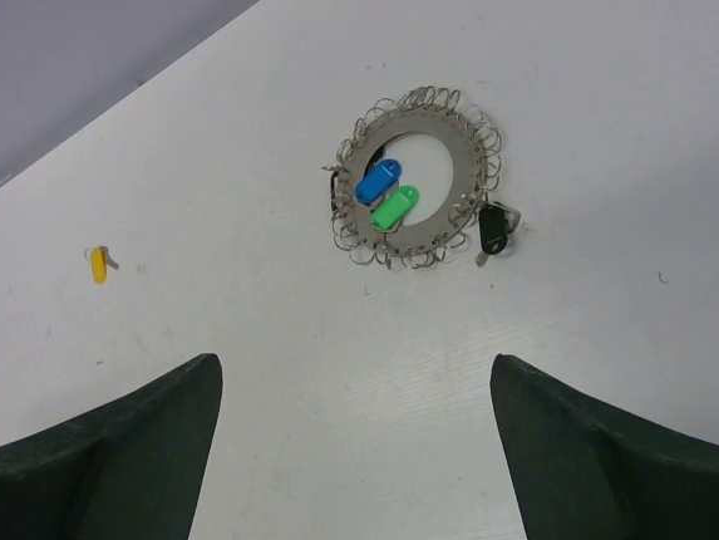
At which pixel can you see the blue key, and how far away, in millimetres? -> [377, 182], 446 millimetres
Please say if the dark key tag near [496, 229] is on the left or right of the tool. Use a full sentence. -> With respect to the fingers, the dark key tag near [496, 229] is located on the right.
